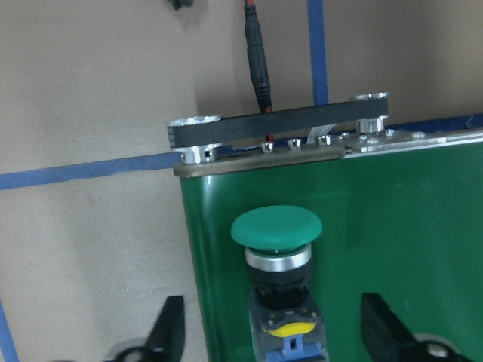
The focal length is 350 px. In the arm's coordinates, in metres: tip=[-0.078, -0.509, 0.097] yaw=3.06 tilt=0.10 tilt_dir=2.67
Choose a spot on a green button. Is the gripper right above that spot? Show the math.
Green button: pixel (279, 226)
Spot straight below the gripper: (270, 307)
Gap right in the image ≈ 0.005 m
Gap up in the image ≈ 0.037 m
Image right, in the arm's axes = (cos(yaw), sin(yaw)) = (cos(3.06), sin(3.06)) = (-0.997, 0.082)
Image up, in the arm's axes = (-sin(yaw), cos(yaw)) = (-0.082, -0.997)
Move = gap right × image right + gap up × image up = 0.005 × (-0.997, 0.082) + 0.037 × (-0.082, -0.997) = (-0.008, -0.036) m
Target = tip + move = (-0.078, -0.509) + (-0.008, -0.036) = (-0.086, -0.545) m
Distance to move = √((-0.008)² + (-0.036)²) = 0.037 m
Lined up (within 0.02 m)? 0.037 ≥ 0.02, so no
